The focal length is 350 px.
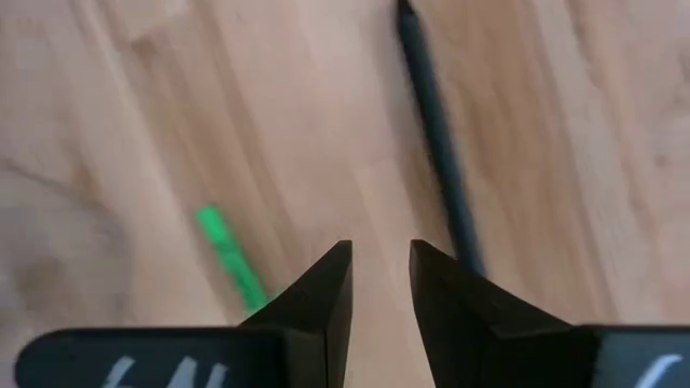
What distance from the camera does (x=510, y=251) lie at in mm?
138

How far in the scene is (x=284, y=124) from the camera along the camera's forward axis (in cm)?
15.1

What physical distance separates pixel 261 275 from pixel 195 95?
0.089m

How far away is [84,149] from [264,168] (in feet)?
0.336

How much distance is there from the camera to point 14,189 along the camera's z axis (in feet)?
0.644

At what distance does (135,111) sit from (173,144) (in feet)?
0.083

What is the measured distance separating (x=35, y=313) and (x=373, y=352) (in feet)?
0.686

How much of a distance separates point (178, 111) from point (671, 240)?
0.206 meters

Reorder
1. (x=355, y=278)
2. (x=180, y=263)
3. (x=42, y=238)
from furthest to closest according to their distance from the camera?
(x=42, y=238) → (x=180, y=263) → (x=355, y=278)

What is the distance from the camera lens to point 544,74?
0.124 metres

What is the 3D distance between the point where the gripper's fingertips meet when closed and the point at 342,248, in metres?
0.017

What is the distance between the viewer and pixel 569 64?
0.122 m

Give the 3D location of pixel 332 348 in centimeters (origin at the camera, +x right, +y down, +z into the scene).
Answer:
(-0.3, 2.9, 6.6)

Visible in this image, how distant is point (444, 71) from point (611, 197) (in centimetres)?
7.6

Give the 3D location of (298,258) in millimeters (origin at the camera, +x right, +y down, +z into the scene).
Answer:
(-24, 29, 161)

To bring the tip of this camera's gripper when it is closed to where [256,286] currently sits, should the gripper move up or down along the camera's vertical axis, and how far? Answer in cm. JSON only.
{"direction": "down", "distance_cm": 2.4}

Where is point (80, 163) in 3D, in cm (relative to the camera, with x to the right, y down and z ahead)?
(-14.2, -1.6, 18.2)

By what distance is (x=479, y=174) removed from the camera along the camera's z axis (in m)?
0.135

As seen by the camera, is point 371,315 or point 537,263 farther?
point 371,315

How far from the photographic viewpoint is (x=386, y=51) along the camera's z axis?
135 millimetres

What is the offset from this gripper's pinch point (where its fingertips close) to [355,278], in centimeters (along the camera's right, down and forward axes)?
(-0.9, 1.9, 4.7)

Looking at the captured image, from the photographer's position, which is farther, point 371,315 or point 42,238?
point 42,238

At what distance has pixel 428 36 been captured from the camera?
13.0 cm

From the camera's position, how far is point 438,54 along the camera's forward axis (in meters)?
0.131

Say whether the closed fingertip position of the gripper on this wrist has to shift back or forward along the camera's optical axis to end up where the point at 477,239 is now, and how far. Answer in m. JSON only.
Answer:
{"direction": "forward", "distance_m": 0.028}

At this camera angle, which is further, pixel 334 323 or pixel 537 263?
pixel 537 263

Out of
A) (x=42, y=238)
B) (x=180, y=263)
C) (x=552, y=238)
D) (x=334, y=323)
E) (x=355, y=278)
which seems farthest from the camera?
(x=42, y=238)
